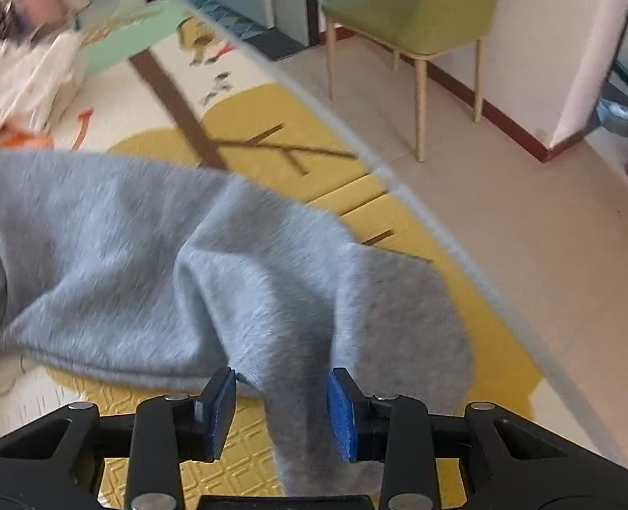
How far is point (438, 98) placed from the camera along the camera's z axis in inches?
66.63

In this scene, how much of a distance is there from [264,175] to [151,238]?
0.110 meters

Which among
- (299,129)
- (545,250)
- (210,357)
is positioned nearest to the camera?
(210,357)

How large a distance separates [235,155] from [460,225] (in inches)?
42.55

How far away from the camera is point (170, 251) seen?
310 mm

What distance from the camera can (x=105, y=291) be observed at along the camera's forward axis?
28.9 cm

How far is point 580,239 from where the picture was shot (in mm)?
1281

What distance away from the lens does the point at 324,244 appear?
0.293 m

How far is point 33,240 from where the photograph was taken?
32.0 centimetres

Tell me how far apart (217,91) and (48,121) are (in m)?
0.214

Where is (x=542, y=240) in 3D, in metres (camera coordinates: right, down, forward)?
(0.737, -0.053, 1.279)

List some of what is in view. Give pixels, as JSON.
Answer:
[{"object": "sleeve", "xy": [300, 313]}]

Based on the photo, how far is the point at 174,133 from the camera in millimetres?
408

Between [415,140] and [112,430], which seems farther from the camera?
[415,140]

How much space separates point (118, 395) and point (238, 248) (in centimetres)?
13.2

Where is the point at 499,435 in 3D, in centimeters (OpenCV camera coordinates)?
(4.0, 3.7, 8.0)

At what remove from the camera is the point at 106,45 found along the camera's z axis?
1.875ft

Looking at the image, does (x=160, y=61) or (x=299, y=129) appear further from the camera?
(x=160, y=61)
